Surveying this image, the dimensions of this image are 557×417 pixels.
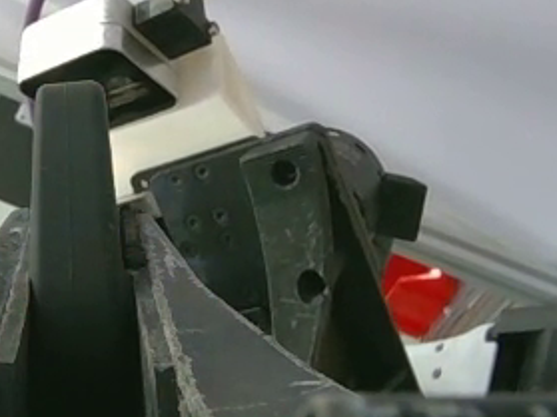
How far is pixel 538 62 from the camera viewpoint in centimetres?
72.5

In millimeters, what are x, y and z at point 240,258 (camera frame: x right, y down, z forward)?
(-13, 15, 277)

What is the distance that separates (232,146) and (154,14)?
5.0 centimetres

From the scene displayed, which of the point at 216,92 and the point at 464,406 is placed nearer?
the point at 464,406

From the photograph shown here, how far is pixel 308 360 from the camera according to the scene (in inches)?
9.58

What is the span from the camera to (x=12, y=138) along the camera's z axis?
4.223 feet

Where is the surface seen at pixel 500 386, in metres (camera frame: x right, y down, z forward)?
(0.105, 0.086, 0.469)

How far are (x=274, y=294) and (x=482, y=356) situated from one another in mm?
258

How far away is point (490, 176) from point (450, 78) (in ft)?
0.39

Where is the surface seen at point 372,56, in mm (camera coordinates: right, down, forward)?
(79, -134, 785)

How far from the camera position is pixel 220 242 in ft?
0.92

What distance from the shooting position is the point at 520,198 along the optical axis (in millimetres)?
858

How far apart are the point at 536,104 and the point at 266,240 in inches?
21.80

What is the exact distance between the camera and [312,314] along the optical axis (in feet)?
0.81

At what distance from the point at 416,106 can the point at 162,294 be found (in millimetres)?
712

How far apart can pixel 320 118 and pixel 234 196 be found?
24.02 inches

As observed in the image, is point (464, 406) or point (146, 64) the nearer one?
point (464, 406)

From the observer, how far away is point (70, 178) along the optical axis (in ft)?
0.42

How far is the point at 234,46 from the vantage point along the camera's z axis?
0.84 meters

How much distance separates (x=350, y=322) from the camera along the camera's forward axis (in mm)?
268
